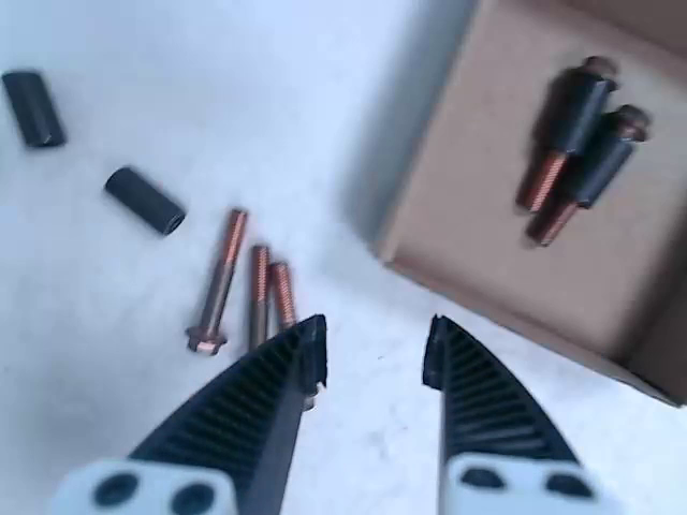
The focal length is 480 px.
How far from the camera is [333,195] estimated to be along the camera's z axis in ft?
0.84

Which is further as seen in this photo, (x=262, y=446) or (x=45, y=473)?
(x=45, y=473)

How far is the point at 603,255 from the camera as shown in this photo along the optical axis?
263 millimetres

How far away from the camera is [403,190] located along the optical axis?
246mm

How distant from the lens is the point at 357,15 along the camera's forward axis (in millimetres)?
250

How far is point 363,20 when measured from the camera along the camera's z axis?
25.0 centimetres

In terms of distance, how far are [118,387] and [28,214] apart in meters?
0.10

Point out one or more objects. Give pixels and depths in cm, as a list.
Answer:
- bolts [258,293]: 25.5 cm
- cardboard box [471,203]: 25.9 cm

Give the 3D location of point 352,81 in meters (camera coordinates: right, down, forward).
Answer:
(0.000, -0.092, 0.252)

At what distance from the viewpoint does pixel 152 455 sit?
0.273 feet

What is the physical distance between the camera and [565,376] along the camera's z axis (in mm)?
267

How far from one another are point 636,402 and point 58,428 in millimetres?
319

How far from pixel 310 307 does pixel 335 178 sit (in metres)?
0.07

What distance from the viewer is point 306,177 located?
25.6 centimetres

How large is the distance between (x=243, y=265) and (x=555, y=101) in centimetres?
18.6

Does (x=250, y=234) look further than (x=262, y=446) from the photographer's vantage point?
Yes

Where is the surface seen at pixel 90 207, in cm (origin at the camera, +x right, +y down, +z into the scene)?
(-13.8, -2.6, 25.5)
